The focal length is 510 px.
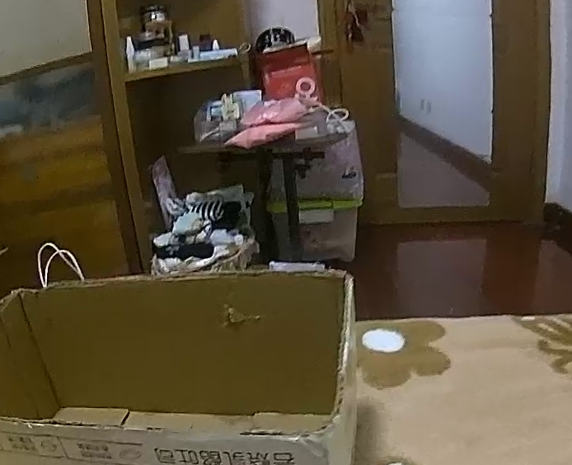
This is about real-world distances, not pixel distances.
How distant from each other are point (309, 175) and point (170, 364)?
119.7 centimetres

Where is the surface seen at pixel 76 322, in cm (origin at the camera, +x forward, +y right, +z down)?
(33.5, -14.9, 5.9)

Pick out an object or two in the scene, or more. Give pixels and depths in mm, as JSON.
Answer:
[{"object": "door", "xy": [429, 22], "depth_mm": 1802}]

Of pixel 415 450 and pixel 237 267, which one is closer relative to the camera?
pixel 415 450

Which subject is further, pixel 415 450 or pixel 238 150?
pixel 238 150

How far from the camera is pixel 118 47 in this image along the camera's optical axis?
48.23 inches

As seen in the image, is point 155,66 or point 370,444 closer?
point 370,444

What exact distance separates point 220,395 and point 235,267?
1.009m

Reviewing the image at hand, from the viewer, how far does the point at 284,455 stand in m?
0.173

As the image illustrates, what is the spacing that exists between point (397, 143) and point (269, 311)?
1.709 metres

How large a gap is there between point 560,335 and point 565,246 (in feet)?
5.456

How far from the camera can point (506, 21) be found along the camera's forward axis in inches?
68.44

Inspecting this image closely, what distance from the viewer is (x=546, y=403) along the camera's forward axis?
0.311m

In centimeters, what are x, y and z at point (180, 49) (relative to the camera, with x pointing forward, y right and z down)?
(144.5, -31.2, -56.2)

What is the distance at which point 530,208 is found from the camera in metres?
1.989

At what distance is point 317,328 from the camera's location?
0.311 metres

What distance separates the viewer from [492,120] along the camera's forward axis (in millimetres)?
1875

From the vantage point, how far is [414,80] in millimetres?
1885
